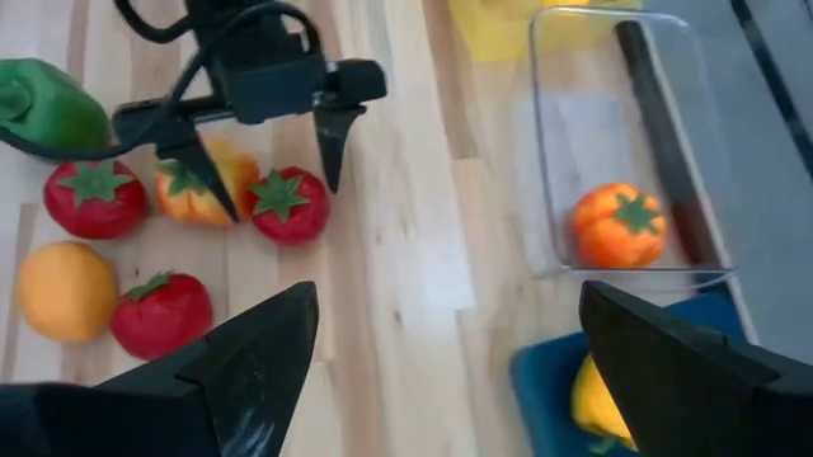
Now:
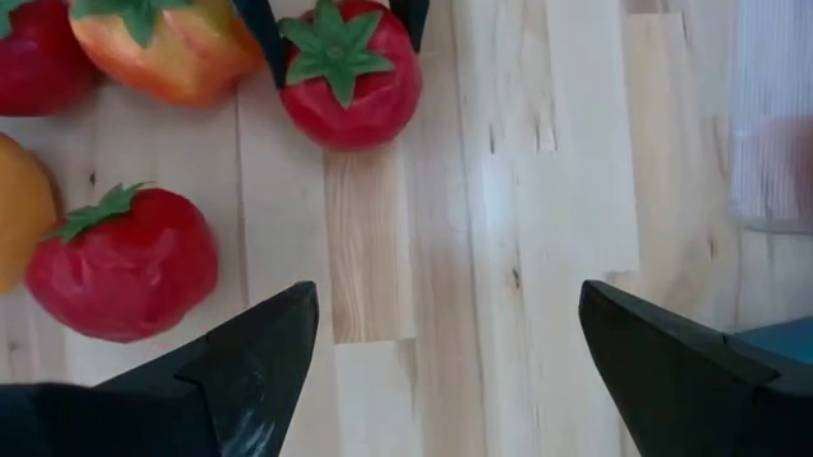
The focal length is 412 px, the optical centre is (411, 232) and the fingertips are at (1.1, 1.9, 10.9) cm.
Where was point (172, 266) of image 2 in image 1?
[187, 313]
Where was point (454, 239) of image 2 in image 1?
[357, 295]
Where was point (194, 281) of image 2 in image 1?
[199, 322]
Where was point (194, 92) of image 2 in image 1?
[203, 221]
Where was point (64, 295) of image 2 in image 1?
[130, 330]
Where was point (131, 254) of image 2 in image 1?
[167, 306]
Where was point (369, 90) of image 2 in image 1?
[296, 213]
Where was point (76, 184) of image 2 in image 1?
[127, 276]
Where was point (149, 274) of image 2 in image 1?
[175, 318]
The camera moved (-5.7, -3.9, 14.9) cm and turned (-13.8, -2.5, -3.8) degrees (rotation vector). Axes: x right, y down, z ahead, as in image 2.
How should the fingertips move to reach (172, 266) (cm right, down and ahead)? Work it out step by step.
Same point in image 1: (187, 313)
Lens distortion: small
Corrected for the turn = (187, 313) rotated by (13.8, 2.5, 3.8) degrees = (211, 198)
Parallax in y = 198 - 266 = -68 px
Pixels from centre = 198 - 232 = -34 px
Depth = (focal length * move down - pixels from centre * move ahead) / parallax = (412 * (-3.9) - (-34) * 14.9) / (-68) = (-1606.8 - (-506.6)) / (-68) = -1100.2 / (-68) = 16.2 cm
Right of the camera = (x - centre x) * depth / focal length = (172 - 411) * 16.2 / 412 = -9.4 cm
Down from the camera = (y - centre y) * depth / focal length = (266 - 232) * 16.2 / 412 = 1.3 cm
Offset = (right, down, depth) - fingertips = (-9.4, 1.3, 16.2) - (1.1, 1.9, 10.9) = (-10.5, -0.6, 5.3) cm
Between the fingers? no
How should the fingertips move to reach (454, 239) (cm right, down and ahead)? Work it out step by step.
Same point in image 1: (357, 295)
Lens distortion: small
Corrected for the turn = (357, 295) rotated by (13.8, 2.5, 3.8) degrees = (375, 192)
Parallax in x = 375 - 454 = -79 px
Pixels from centre = 375 - 411 = -36 px
Depth = (focal length * move right - pixels from centre * move ahead) / parallax = (412 * (-5.7) - (-36) * 14.9) / (-79) = (-2348.4 - (-536.4)) / (-79) = -1812 / (-79) = 22.9 cm
Right of the camera = (x - centre x) * depth / focal length = (454 - 411) * 22.9 / 412 = 2.4 cm
Down from the camera = (y - centre y) * depth / focal length = (239 - 232) * 22.9 / 412 = 0.4 cm
Offset = (right, down, depth) - fingertips = (2.4, 0.4, 22.9) - (1.1, 1.9, 10.9) = (1.3, -1.5, 12.0) cm
Between the fingers? no
